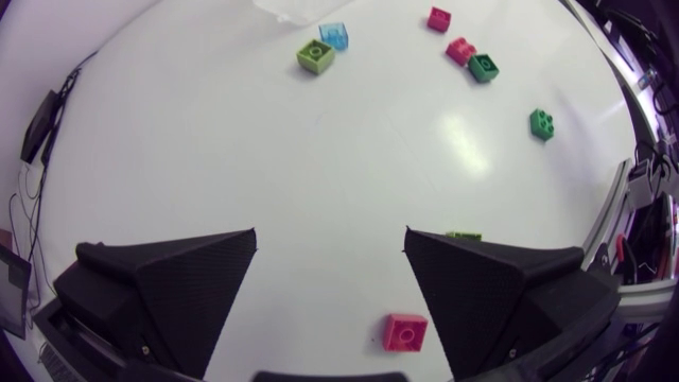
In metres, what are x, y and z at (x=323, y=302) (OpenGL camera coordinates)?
(-0.006, -0.116, -0.193)

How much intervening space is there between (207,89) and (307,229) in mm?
217

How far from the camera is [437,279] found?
3.02 inches

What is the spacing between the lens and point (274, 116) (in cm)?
25.0

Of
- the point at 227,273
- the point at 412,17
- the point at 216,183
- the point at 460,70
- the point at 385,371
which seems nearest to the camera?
the point at 227,273

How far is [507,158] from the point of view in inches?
8.79

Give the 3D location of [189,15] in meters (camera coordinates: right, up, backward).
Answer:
(-0.272, 0.307, -0.334)

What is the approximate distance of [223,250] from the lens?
0.253 ft

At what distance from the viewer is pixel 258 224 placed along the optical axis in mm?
217

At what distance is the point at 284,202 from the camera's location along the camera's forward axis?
22.2 cm

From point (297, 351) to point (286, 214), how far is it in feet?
0.442

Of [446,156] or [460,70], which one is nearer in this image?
[446,156]

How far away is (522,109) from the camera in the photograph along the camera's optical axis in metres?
0.242

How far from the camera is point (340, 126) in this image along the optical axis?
0.242 m

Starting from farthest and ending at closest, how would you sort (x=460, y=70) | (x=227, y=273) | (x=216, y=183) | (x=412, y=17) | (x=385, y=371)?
(x=412, y=17) → (x=460, y=70) → (x=216, y=183) → (x=385, y=371) → (x=227, y=273)

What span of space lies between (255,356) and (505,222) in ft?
0.953

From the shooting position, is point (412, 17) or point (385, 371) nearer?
point (385, 371)

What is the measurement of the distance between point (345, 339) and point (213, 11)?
52.0 cm

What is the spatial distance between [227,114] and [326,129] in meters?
0.117

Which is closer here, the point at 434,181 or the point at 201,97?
the point at 434,181

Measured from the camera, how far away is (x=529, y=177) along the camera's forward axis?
0.215 metres

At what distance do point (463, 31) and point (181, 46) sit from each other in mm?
454

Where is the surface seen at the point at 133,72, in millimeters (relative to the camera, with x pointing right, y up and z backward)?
(-359, 184, -301)
